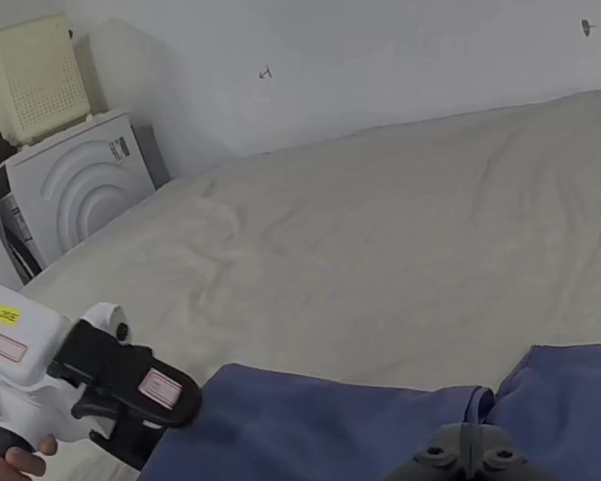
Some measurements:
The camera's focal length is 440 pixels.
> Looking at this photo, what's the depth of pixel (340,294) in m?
0.440 m.
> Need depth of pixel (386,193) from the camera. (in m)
0.645 m.
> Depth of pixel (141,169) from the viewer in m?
1.661 m.
